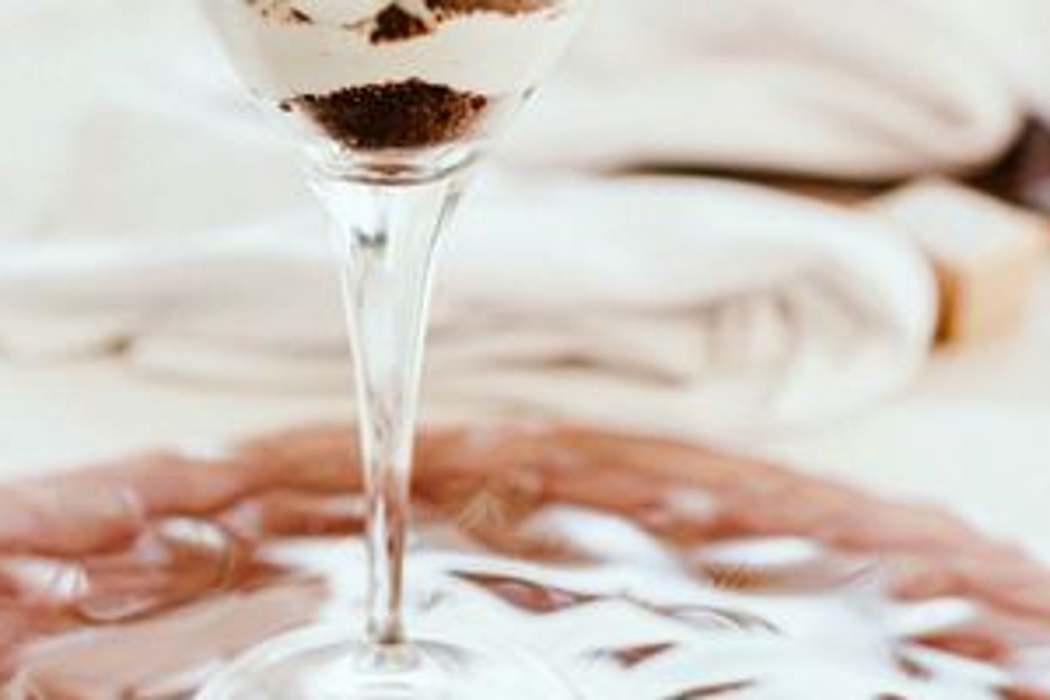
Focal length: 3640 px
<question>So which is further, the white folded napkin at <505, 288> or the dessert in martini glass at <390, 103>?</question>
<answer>The white folded napkin.</answer>
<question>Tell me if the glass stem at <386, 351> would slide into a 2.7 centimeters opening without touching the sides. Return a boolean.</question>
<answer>True</answer>
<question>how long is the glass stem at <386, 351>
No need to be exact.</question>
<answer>8 centimeters.</answer>
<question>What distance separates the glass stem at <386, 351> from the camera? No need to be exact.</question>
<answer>63 centimeters.</answer>
